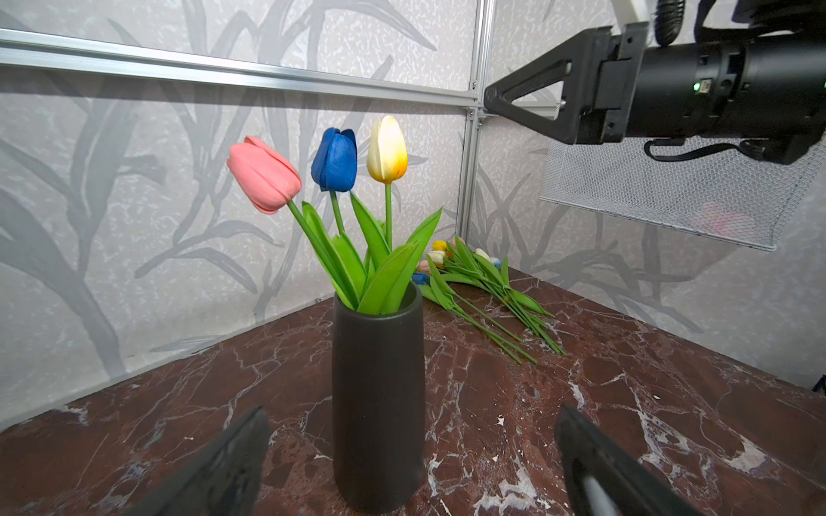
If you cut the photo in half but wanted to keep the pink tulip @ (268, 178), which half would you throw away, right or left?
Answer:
Right.
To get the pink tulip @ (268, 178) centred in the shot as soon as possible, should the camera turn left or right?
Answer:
Left.
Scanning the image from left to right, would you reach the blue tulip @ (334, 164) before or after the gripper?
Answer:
Before.
